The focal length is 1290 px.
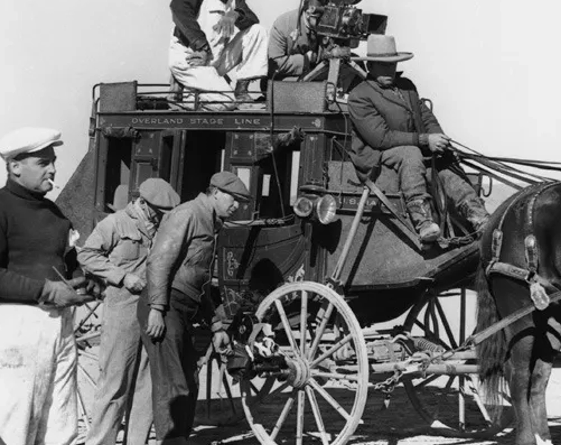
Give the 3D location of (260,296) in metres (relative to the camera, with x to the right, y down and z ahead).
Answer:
(-0.15, 0.57, 9.89)

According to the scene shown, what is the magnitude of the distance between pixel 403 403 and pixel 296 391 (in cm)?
309

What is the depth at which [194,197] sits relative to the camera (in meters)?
11.0

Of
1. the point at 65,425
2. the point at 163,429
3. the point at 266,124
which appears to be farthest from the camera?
the point at 266,124

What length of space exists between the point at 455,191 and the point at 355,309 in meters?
1.19

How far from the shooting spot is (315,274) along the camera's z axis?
30.9ft

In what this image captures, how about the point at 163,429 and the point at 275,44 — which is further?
the point at 275,44

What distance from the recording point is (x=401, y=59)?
960cm

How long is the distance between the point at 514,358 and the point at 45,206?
153 inches

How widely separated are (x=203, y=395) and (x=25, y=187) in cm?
649

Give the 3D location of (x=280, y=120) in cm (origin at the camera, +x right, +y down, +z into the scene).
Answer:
(0, -77, 970)

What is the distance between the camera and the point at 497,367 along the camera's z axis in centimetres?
885

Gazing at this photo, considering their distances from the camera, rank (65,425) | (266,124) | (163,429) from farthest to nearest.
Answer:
1. (266,124)
2. (163,429)
3. (65,425)

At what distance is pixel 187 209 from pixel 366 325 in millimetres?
2444

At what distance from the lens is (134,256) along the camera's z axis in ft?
29.5

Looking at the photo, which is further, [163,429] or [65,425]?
[163,429]

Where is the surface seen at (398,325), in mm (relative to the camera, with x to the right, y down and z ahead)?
(916, 795, 9974)

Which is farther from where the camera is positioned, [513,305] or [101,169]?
[101,169]

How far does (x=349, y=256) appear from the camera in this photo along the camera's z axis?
9.37 metres

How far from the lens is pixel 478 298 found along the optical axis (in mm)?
8996

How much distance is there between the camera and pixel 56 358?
6047mm

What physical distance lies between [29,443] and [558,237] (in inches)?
156
